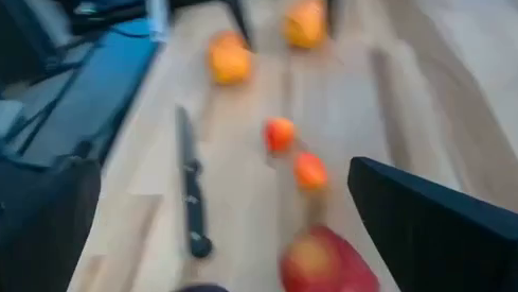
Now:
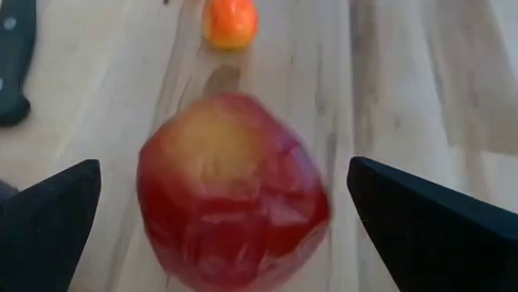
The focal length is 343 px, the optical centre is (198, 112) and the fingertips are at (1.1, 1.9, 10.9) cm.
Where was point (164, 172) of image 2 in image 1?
[293, 271]
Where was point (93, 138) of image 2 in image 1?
[249, 259]
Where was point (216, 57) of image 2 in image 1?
[307, 198]
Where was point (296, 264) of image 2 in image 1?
out of view
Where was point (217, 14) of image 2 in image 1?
[302, 174]
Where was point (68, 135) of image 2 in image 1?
[236, 260]
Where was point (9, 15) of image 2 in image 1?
[190, 194]
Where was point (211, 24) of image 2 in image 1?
[299, 180]
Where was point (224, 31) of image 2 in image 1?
[308, 184]
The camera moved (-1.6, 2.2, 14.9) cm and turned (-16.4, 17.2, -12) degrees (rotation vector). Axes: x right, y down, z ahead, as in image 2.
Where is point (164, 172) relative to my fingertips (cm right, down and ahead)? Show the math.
In image 1: (293, 271)
Lens distortion: small
With the camera's turn undone = (293, 271) rotated by (16.4, -17.2, 12) degrees = (163, 165)
Parallax in y = 165 - 172 = -7 px, too small to triangulate
Depth by eye ≈ 9.2 cm
Right of the camera = (x - centre x) × depth / focal length = (164 - 198) × 9.2 / 343 = -0.9 cm
Down from the camera = (y - centre y) × depth / focal length = (172 - 112) × 9.2 / 343 = 1.6 cm
Offset = (right, down, depth) - fingertips = (-0.9, 1.6, 9.2) - (1.1, 1.9, 10.9) = (-2.0, -0.3, -1.7) cm
Is that point where the fingertips would close? yes
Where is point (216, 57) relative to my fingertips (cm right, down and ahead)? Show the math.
In image 1: (307, 198)
Lens distortion: small
With the camera's turn undone = (307, 198) rotated by (16.4, -17.2, 12) degrees = (190, 105)
Parallax in y = 105 - 57 = 48 px
Pixels from centre = 105 - 112 = -7 px
Depth = (focal length × move down - pixels from centre × move ahead) / parallax = (343 × 2.2 - (-7) × 14.9) / 48 = (754.6 - (-104.3)) / 48 = 858.9 / 48 = 17.9 cm
Right of the camera = (x - centre x) × depth / focal length = (216 - 198) × 17.9 / 343 = 0.9 cm
Down from the camera = (y - centre y) × depth / focal length = (57 - 112) × 17.9 / 343 = -2.9 cm
Offset = (right, down, depth) - fingertips = (0.9, -2.9, 17.9) - (1.1, 1.9, 10.9) = (-0.2, -4.8, 7.0) cm
Is that point where the fingertips would close? no
